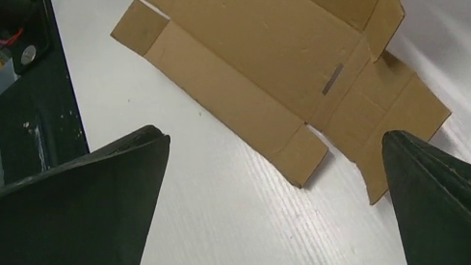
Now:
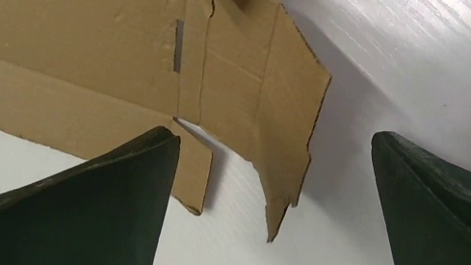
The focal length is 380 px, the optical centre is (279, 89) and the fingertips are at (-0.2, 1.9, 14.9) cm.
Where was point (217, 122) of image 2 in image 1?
[337, 133]
